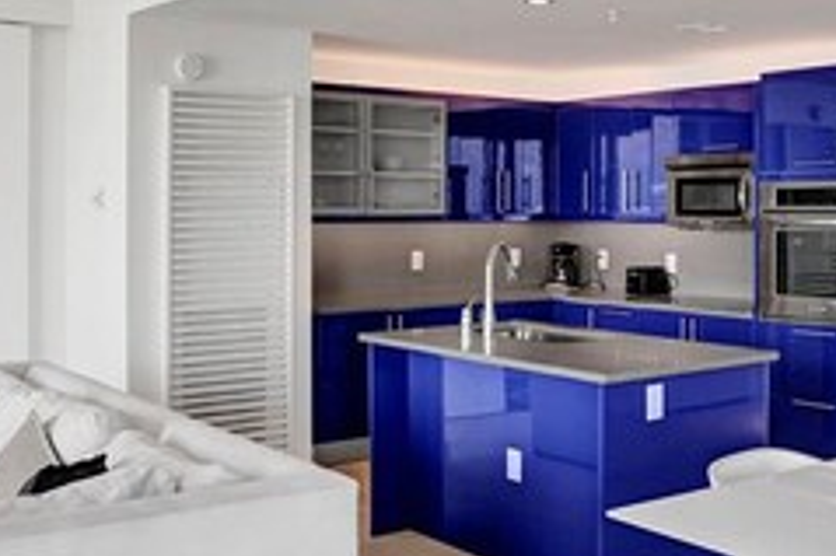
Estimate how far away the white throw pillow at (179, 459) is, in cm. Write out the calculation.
Edges: (110, 438), (237, 480)
Real size: about 33.4 cm
Size in pixels = sqrt((237 - 110)^2 + (480 - 438)^2) = 134 px
Focal length: about 1130 px
Distance = focal length * real size / size in pixels = 1130 * 33.4 / 134 = 281.7 cm
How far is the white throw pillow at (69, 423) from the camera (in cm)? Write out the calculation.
Edges: (41, 421), (111, 421)
Real size: about 21.3 cm
Size in pixels = 111 - 41 = 70 px
Distance = focal length * real size / size in pixels = 1130 * 21.3 / 70 = 343.8 cm
